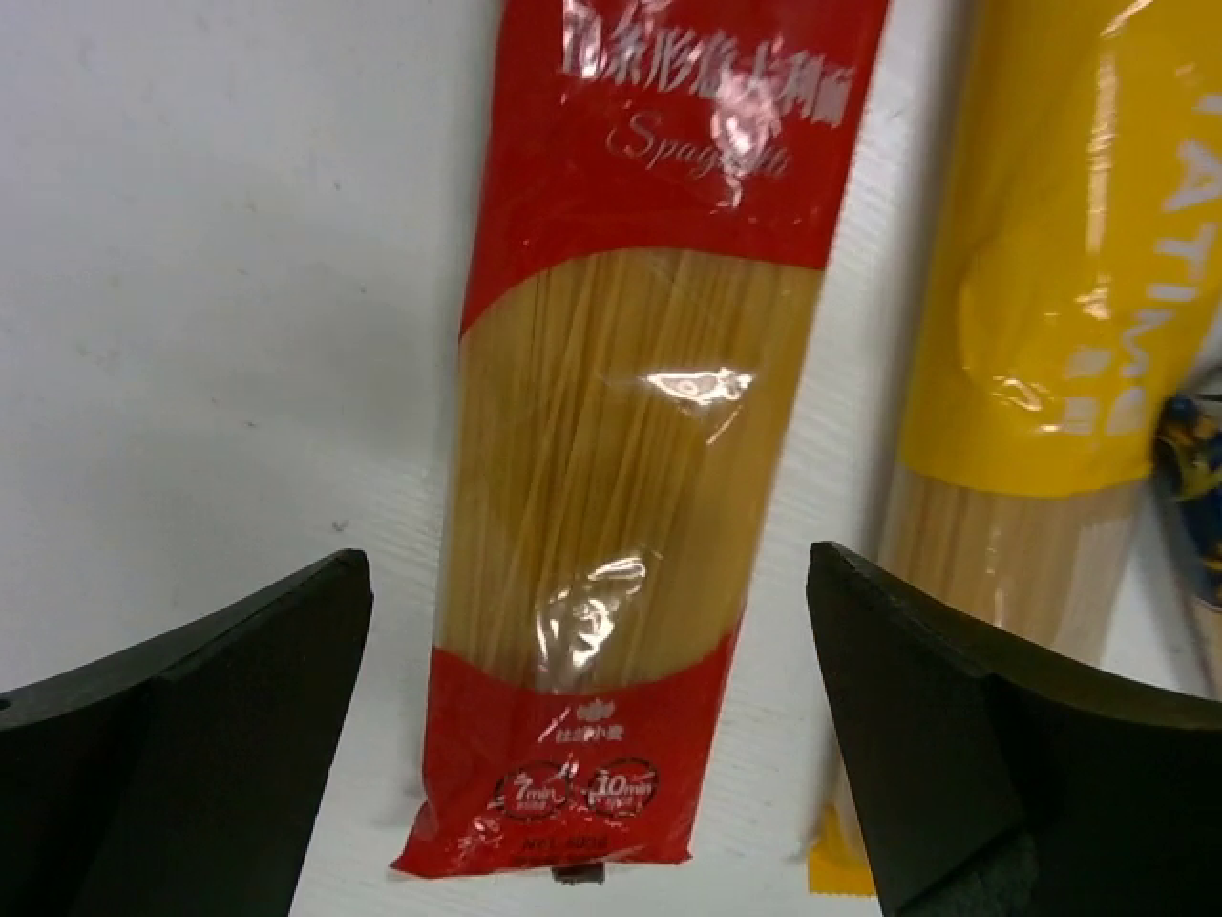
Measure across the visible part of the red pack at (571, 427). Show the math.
True size: about 7.7 cm
Edges: (457, 413), (777, 454)
Size in the image = sqrt((777 - 457)^2 + (454 - 413)^2) = 323 px
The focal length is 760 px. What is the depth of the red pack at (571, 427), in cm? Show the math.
Distance = focal length * true size / size in the image = 760 * 7.7 / 323 = 18.1 cm
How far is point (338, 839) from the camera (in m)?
0.235
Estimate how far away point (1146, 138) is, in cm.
15.7
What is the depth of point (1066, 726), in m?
0.064
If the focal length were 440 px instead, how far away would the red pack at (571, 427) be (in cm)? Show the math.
Distance = focal length * true size / size in the image = 440 * 7.7 / 323 = 10.5 cm
